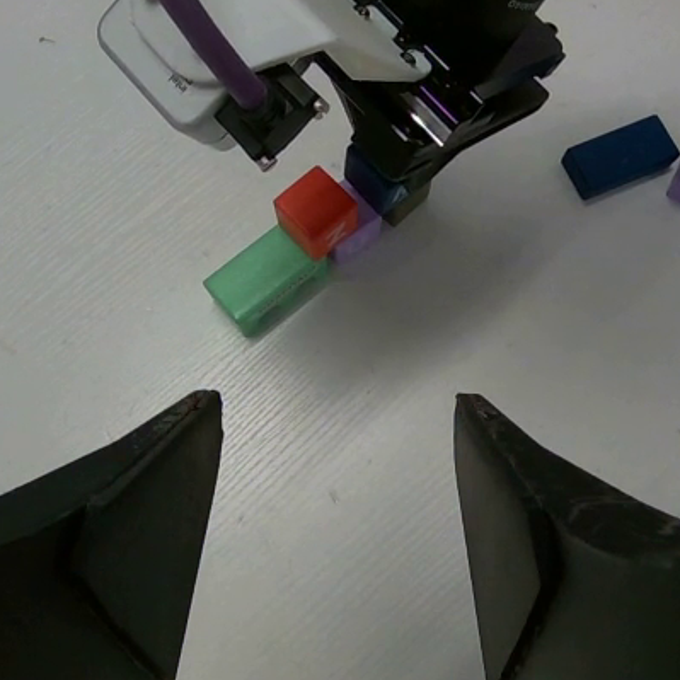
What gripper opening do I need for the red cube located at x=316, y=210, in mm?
34
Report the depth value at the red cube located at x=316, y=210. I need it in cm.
32.3
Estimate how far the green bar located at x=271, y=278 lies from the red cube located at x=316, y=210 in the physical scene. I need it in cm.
4.6
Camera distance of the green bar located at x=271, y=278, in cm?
34.7
